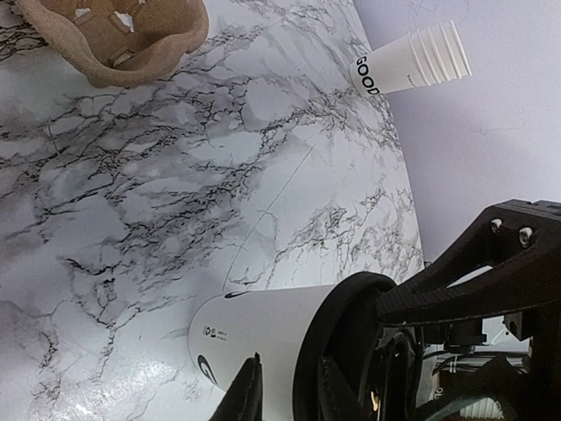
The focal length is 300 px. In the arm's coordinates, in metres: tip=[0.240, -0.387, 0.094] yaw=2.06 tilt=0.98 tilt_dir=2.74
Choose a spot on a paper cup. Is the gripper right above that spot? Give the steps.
Paper cup: at (237, 324)
Where the gripper would land: (289, 370)
Gap right in the image ≈ 0.010 m (as if seen from straight overhead; perspective puts the point's pixel left of the landing spot)
Gap up in the image ≈ 0.008 m
Image right, in the arm's axes = (cos(yaw), sin(yaw)) = (cos(2.06), sin(2.06)) = (-0.470, 0.883)
Image up, in the arm's axes = (-sin(yaw), cos(yaw)) = (-0.883, -0.470)
Move = gap right · image right + gap up · image up = 0.010 · (-0.470, 0.883) + 0.008 · (-0.883, -0.470) = (-0.012, 0.005) m
Goal = tip + move = (0.240, -0.387) + (-0.012, 0.005) = (0.228, -0.382) m
Length of the move = √((-0.012)² + 0.005²) = 0.013 m
Lined up (within 0.02 m)? 0.013 < 0.02, so yes
